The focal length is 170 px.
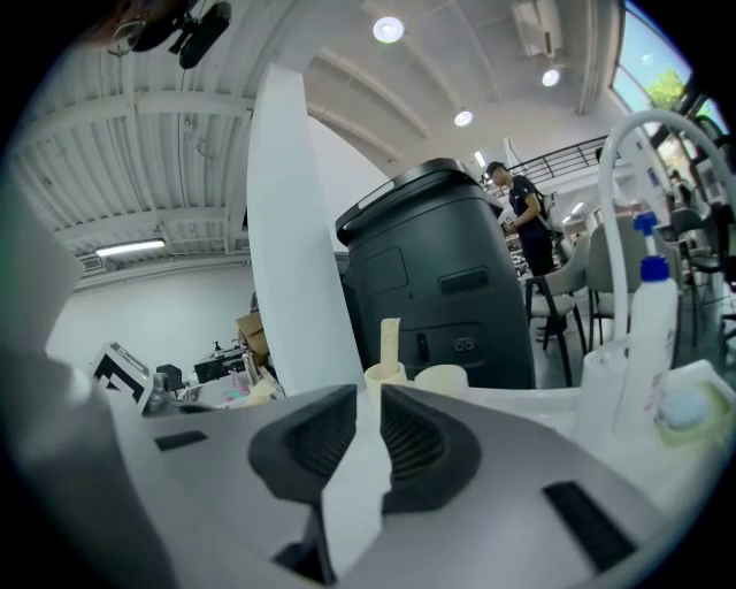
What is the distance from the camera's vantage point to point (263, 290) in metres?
0.46

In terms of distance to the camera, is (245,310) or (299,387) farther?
(245,310)

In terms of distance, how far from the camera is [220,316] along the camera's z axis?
2.72m

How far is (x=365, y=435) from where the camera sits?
0.903 feet

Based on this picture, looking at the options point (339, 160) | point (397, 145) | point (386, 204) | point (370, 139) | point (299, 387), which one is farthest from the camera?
point (397, 145)

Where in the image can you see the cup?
(385,374)

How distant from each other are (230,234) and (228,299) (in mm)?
1332

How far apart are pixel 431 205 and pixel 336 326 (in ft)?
1.50

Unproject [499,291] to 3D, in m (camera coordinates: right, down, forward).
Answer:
(0.317, -0.011, 0.368)

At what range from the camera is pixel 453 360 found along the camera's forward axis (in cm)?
42.9

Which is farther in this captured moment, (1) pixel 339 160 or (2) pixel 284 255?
(1) pixel 339 160

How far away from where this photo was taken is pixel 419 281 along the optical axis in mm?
470

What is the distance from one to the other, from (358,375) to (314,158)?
2.881ft

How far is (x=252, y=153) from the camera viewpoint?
0.52m

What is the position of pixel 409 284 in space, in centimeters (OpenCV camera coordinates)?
(11.4, -3.2, 48.8)

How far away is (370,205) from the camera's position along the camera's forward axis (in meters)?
0.47

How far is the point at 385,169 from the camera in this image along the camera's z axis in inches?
193.82

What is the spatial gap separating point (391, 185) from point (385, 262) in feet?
0.73
